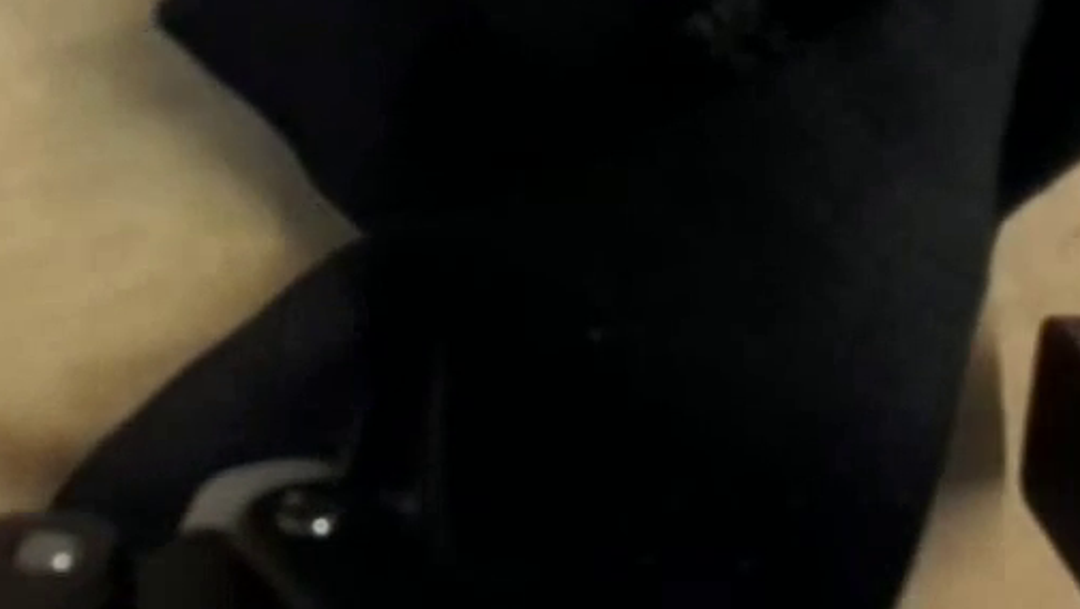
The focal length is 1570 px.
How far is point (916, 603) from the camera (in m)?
0.173
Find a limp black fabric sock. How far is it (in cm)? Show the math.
Pixel: (680, 26)
Endpoints: (162, 4), (983, 283)
Size in pixels = sqrt((983 - 162)^2 + (283 - 4)^2) = 867 px
Actual size: about 7.6 cm
Distance = focal length * actual size / size in pixels = 1570 * 7.6 / 867 = 13.8 cm
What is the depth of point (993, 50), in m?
0.126
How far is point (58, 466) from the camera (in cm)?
16.0
